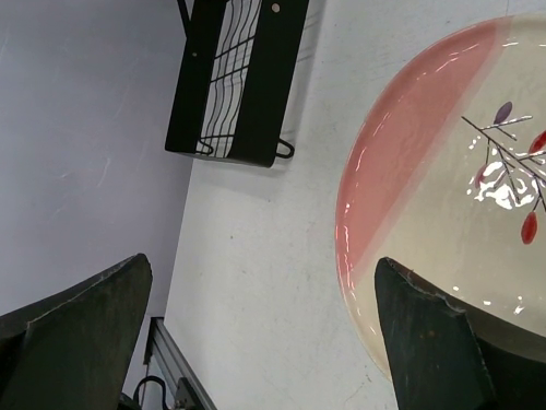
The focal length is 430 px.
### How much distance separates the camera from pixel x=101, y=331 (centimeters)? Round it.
Approximately 11 cm.

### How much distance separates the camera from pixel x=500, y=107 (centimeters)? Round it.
Approximately 22 cm.

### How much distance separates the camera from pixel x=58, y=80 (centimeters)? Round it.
Approximately 73 cm.

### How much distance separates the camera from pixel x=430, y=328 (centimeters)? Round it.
Approximately 9 cm.

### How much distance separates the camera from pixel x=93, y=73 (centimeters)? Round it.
Approximately 75 cm.

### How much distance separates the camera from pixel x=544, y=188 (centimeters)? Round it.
Approximately 19 cm.

